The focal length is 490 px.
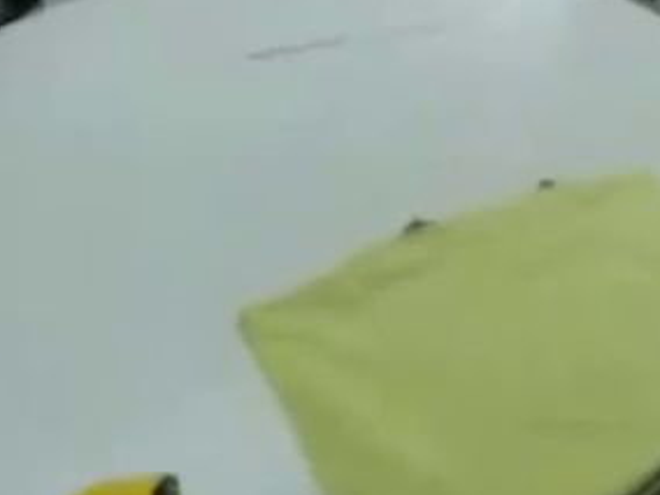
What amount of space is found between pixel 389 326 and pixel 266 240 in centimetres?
11.5

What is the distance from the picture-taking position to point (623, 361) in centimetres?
25.7

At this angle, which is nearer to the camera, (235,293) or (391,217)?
(235,293)

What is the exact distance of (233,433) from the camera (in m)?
0.257

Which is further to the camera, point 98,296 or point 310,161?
point 310,161

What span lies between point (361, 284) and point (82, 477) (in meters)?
0.217

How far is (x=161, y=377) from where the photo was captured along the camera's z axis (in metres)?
0.285

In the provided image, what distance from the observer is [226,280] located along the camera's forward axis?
0.333m

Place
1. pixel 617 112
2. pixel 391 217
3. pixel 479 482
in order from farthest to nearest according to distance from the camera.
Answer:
1. pixel 617 112
2. pixel 391 217
3. pixel 479 482

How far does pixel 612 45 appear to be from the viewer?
1.923ft

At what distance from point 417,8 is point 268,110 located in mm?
337

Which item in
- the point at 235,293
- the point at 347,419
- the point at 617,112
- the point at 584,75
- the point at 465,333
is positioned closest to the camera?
the point at 347,419

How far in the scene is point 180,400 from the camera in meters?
0.274

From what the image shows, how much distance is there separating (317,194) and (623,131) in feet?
1.044

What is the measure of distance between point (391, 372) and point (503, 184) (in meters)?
0.194

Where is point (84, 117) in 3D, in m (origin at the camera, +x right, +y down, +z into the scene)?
(-0.295, -0.149, 0.514)

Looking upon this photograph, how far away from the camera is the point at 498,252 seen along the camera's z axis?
32.8cm

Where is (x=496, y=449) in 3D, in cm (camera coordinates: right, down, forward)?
(8.3, 10.7, 23.3)

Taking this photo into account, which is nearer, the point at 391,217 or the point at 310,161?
the point at 391,217

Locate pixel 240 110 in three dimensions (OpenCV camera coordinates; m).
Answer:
(-0.095, -0.136, 0.481)

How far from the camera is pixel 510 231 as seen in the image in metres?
0.340

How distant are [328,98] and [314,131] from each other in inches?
2.31

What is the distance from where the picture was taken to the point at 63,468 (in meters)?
0.246
